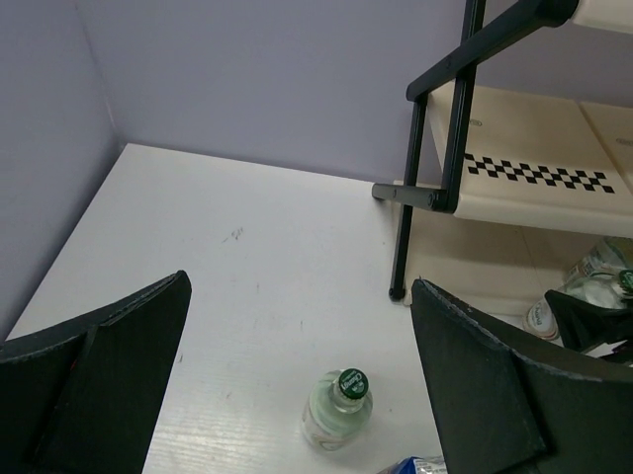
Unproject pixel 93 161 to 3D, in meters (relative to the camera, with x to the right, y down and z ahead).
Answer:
(-0.380, -0.134, 0.658)

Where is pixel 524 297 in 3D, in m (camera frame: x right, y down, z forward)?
(0.327, 0.091, 0.600)

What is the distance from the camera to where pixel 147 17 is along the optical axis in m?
0.557

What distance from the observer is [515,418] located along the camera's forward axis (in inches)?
2.82

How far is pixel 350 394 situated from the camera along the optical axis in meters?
0.337

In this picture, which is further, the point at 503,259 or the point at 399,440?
the point at 503,259

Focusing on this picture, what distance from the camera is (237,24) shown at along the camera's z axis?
55.3 centimetres

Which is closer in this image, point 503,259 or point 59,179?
point 59,179

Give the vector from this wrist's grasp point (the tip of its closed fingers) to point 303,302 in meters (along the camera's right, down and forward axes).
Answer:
(-0.012, 0.076, 0.423)

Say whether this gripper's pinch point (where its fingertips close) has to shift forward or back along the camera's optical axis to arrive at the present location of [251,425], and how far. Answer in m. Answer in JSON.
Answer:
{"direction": "forward", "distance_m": 0.314}

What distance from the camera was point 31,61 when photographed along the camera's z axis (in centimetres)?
48.3

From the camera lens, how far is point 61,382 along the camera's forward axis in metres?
0.076

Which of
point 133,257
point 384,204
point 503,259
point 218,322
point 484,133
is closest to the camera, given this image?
point 484,133

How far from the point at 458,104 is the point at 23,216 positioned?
56.2 centimetres

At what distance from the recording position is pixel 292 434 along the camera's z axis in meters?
0.463

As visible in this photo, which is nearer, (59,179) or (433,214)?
(59,179)

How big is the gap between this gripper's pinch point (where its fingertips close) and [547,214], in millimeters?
385

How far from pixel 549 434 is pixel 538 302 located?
0.536 meters

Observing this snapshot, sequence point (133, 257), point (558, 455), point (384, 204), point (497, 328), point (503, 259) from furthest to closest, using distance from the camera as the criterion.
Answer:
point (384, 204) → point (503, 259) → point (133, 257) → point (497, 328) → point (558, 455)

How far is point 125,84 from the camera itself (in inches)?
25.37

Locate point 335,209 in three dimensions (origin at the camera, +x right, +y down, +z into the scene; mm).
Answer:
(37, -53, 693)

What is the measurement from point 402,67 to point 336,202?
0.247 meters

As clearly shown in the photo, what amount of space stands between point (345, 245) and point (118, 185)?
1.328ft

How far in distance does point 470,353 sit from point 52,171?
0.635 meters

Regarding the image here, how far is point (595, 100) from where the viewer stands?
592 millimetres

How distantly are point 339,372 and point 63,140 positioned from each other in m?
0.522

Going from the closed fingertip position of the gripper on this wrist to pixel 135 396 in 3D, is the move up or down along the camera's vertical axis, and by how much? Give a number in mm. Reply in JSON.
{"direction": "down", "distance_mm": 26}
